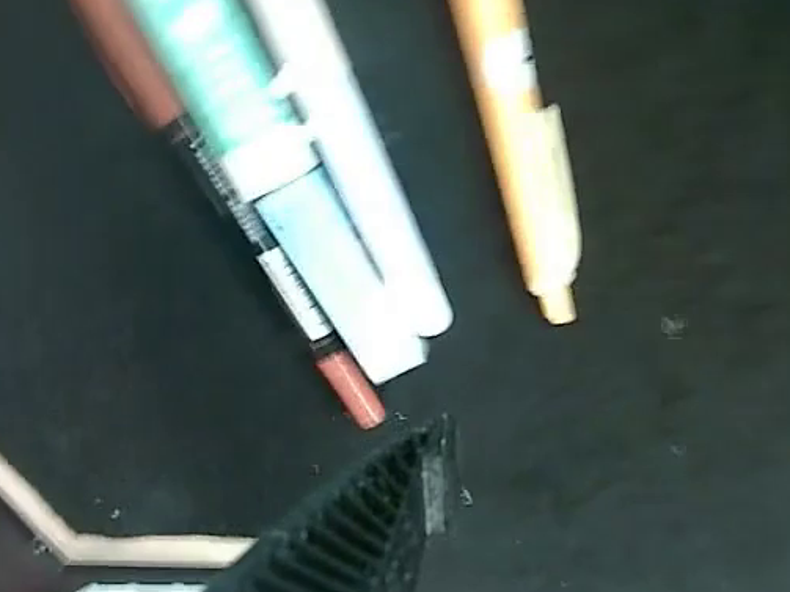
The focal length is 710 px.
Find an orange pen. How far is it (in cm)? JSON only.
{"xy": [515, 134], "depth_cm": 19.1}
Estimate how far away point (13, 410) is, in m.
0.224
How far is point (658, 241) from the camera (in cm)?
21.5
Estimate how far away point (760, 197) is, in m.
0.212
